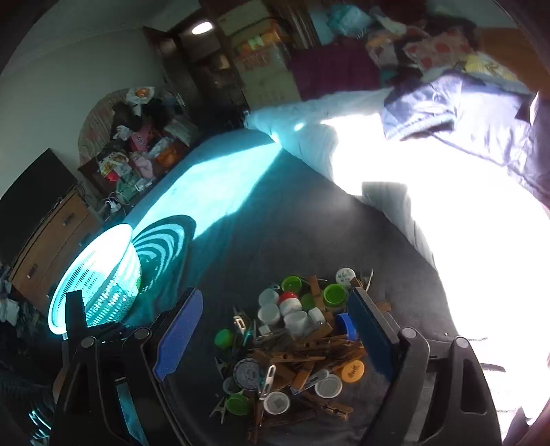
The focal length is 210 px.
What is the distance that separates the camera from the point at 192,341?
28.6 cm

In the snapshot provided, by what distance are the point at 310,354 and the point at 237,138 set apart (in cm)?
112.2

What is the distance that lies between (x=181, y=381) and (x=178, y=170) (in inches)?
41.01

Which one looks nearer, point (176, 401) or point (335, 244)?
point (176, 401)

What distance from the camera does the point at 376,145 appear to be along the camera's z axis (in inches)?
13.11

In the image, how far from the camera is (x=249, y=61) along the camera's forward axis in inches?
48.49

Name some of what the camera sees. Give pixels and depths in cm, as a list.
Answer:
- basket (100,278): 48.0 cm
- blanket (309,220): 40.8 cm

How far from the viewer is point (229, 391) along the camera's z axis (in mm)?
203

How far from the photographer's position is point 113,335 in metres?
0.237

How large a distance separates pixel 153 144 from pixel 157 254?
165.2 centimetres

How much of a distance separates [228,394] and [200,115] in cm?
262.0

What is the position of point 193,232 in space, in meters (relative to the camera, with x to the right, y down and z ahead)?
(-0.205, 0.000, 0.513)

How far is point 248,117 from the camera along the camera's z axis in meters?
1.131

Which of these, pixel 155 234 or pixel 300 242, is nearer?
pixel 300 242

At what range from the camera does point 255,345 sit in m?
0.233

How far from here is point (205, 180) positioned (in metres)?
0.757

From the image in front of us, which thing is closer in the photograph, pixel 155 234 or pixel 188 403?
pixel 188 403

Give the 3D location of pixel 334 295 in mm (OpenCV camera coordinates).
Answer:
(82, 85, 271)
